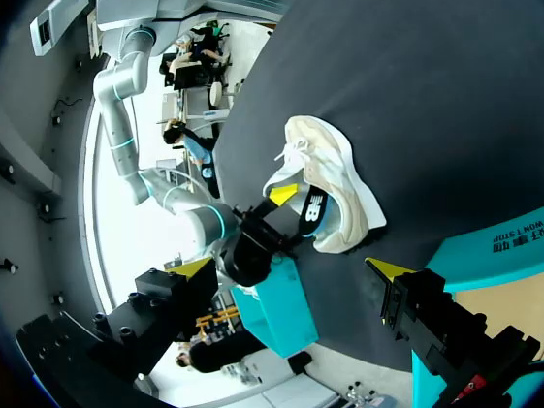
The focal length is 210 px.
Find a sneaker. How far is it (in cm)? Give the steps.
Location: (316, 154)
Edge pixels: (285, 146), (367, 230)
Apparent size = sqrt((367 - 285)**2 + (230 - 146)**2) = 117 px
Actual size ~ 19.7 cm
Distance from the camera = focal length * actual size / apparent size = 210 * 19.7 / 117 = 35.4 cm
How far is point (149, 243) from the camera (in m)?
2.501
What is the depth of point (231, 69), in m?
3.000
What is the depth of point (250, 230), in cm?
31.5
